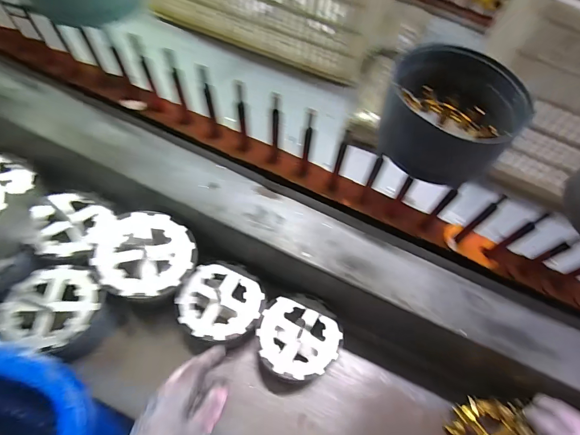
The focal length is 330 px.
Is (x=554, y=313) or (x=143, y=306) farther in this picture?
(x=143, y=306)

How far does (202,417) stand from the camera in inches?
13.70

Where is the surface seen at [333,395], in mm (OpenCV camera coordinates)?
(79, 310, 572)

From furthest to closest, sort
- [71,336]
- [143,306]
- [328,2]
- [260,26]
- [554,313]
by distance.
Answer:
[328,2] > [260,26] > [143,306] > [71,336] > [554,313]

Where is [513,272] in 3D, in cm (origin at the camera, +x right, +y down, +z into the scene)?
(33.2, 8.2, 45.8)

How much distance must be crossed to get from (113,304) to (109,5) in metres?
0.431

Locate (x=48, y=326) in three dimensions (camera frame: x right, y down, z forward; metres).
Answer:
(-0.351, 0.161, 0.530)

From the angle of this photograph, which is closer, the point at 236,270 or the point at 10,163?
the point at 236,270

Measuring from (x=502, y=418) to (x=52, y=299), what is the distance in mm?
713

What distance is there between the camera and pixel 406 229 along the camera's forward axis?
1.591 feet

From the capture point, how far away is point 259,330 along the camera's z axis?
534 mm

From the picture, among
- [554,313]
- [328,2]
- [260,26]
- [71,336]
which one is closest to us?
[554,313]

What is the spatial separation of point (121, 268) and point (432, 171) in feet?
1.456

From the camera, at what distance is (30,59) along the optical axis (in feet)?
2.028

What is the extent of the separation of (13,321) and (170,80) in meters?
0.418

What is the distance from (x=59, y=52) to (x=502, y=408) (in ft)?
3.034

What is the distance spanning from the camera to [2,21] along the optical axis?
1.943 feet

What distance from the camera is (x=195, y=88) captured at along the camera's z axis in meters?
0.487

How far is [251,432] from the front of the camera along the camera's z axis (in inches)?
20.55

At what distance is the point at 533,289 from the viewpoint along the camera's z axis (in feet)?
1.477

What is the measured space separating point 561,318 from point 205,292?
21.70 inches

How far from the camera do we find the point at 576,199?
0.300m

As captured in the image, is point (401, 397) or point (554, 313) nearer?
point (554, 313)
